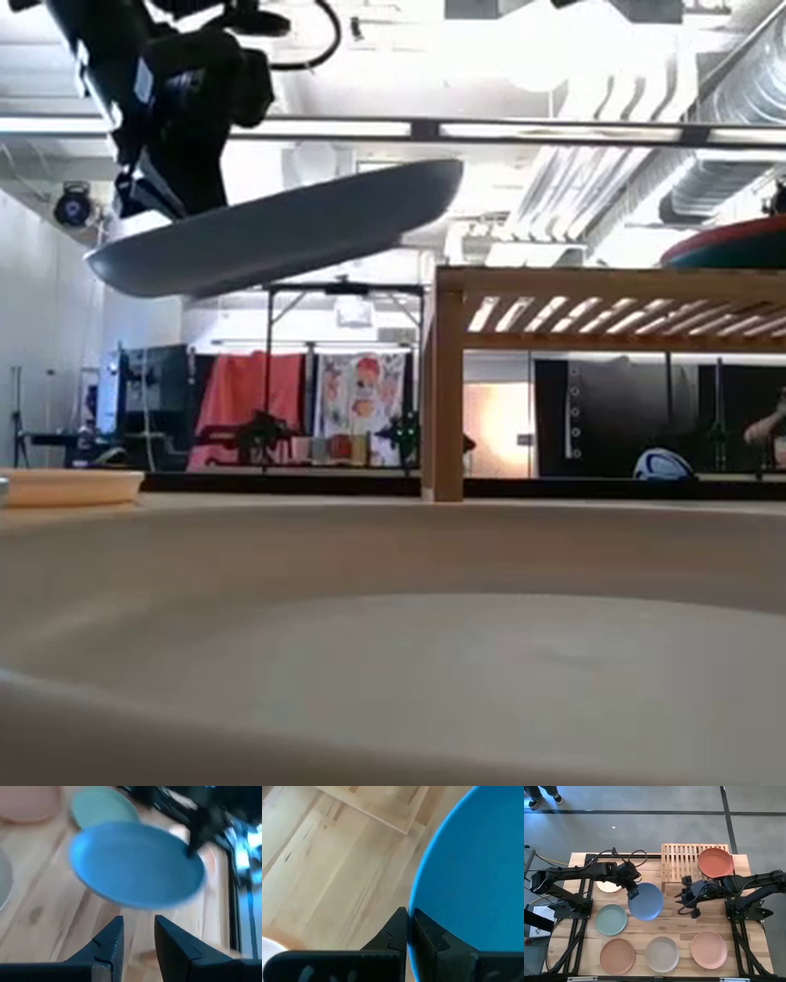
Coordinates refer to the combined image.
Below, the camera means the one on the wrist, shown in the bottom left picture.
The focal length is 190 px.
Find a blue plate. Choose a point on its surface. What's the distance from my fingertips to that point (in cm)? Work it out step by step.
Where the fingertips would meet: at (140, 924), depth: about 10.9 cm
Blue plate: at (136, 864), depth: about 29.0 cm
Forward = object depth - fingertip depth = 29.0 - 10.9 = 18.1 cm
Right of the fingertips: about 1.0 cm
Down from the fingertips: about -5.9 cm
Distance = sqrt(forward^2 + right^2 + down^2) = sqrt(18.1^2 + 1.0^2 + (-5.9)^2) = 19.1 cm
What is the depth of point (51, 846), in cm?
40.5
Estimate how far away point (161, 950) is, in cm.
9.0
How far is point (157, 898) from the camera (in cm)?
24.9
